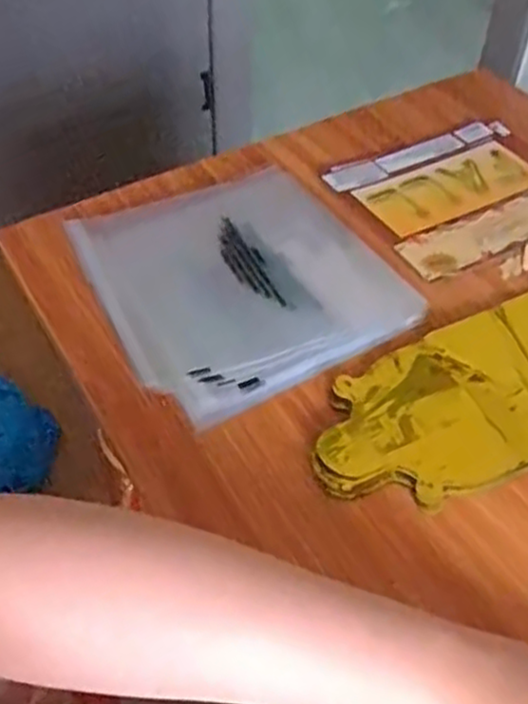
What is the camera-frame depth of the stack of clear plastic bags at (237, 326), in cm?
57.1
